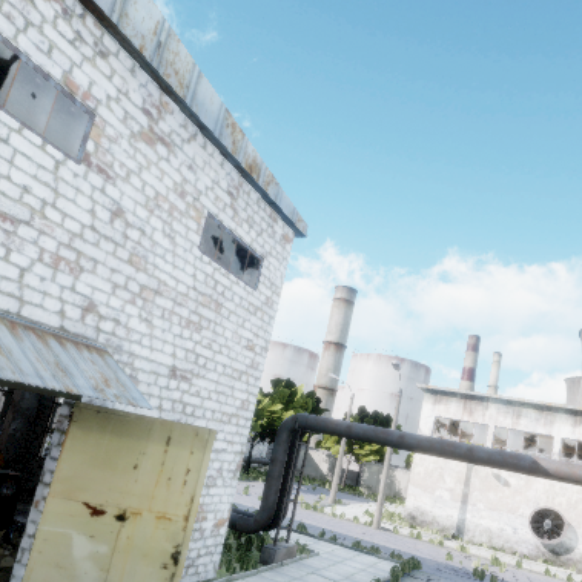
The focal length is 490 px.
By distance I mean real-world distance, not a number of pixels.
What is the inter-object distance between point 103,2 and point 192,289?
5.77m

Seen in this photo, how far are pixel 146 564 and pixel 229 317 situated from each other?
6631mm

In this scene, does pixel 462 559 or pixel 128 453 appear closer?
pixel 128 453

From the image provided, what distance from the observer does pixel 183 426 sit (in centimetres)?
974

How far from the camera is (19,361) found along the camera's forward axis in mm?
7280

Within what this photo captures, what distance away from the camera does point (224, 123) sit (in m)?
12.8

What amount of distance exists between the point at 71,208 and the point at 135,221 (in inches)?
59.9

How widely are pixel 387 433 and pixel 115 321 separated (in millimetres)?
9647

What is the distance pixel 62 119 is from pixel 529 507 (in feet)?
104

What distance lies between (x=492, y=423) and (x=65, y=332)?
30.0 m

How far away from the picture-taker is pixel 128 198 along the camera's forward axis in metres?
10.6

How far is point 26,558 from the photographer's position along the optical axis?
28.4 feet

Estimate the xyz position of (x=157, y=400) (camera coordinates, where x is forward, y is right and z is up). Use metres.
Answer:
(11.39, -3.09, -2.60)

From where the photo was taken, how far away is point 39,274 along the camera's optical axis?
29.1 ft

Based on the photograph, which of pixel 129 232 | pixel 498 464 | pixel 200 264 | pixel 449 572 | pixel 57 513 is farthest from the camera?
pixel 449 572

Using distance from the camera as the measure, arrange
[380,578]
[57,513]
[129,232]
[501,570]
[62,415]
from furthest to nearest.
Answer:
[501,570], [380,578], [129,232], [62,415], [57,513]

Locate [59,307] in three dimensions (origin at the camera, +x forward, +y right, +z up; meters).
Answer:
(9.20, -4.17, -0.37)

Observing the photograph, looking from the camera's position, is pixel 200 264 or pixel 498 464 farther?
pixel 498 464

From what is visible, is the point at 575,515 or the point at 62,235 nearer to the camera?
the point at 62,235

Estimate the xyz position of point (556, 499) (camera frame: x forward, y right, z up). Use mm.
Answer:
(28536, 16764, -13184)

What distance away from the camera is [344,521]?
29.2 m

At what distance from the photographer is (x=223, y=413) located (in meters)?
13.7

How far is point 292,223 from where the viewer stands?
16.1 metres
